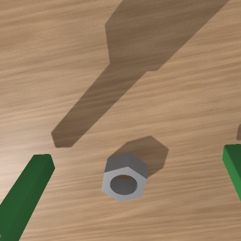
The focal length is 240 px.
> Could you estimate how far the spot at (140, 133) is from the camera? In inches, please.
5.6 in
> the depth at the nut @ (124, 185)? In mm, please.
156 mm
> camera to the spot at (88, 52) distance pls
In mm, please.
122 mm
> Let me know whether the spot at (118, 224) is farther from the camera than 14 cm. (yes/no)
yes
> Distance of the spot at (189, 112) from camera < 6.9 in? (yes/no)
yes
